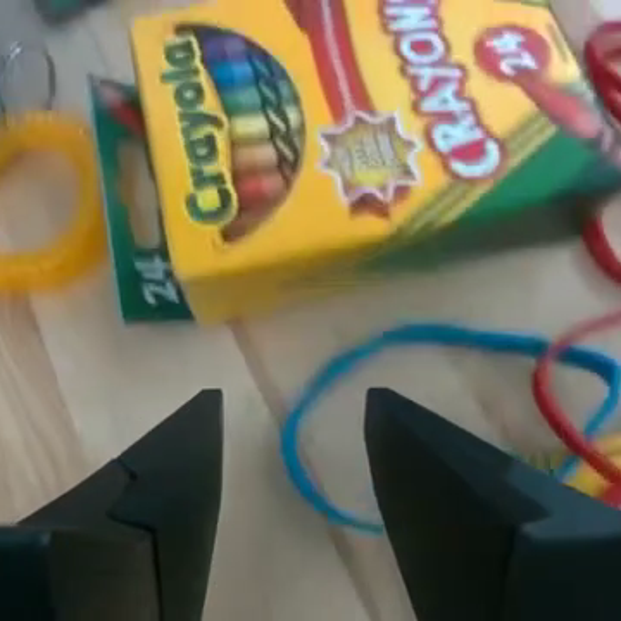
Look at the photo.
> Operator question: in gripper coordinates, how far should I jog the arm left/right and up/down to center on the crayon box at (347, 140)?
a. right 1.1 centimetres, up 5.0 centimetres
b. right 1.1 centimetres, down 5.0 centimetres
a
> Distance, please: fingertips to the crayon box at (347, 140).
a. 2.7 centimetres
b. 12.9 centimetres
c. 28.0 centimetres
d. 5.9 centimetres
d
